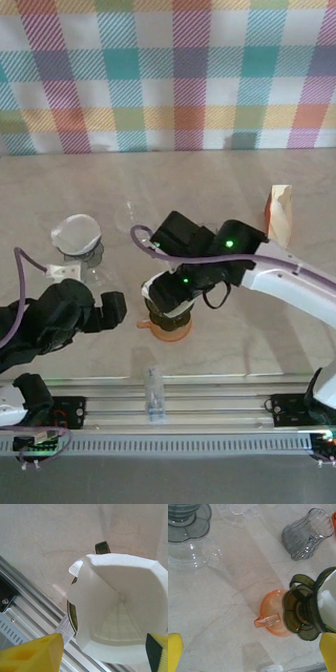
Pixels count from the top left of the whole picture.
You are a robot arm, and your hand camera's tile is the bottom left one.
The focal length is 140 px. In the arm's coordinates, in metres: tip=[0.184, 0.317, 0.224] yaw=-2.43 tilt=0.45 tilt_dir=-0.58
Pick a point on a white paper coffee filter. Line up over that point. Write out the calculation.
White paper coffee filter: pixel (121, 605)
Spot straight below the gripper: (113, 613)
Error right in the picture ≈ 0.012 m
Error up in the picture ≈ 0.007 m
Picture right, in the arm's axes = (cos(yaw), sin(yaw)) = (cos(-2.43), sin(-2.43)) = (-0.757, -0.653)
Picture up, in the arm's axes = (-sin(yaw), cos(yaw)) = (0.653, -0.757)
Move = error right × picture right + error up × picture up = 0.012 × (-0.757, -0.653) + 0.007 × (0.653, -0.757) = (-0.005, -0.013) m
Target = tip + move = (0.184, 0.317) + (-0.005, -0.013) = (0.179, 0.304) m
Distance to move = √((-0.005)² + (-0.013)²) = 0.014 m
Already lined up (within 0.02 m)? 0.014 < 0.02, so yes
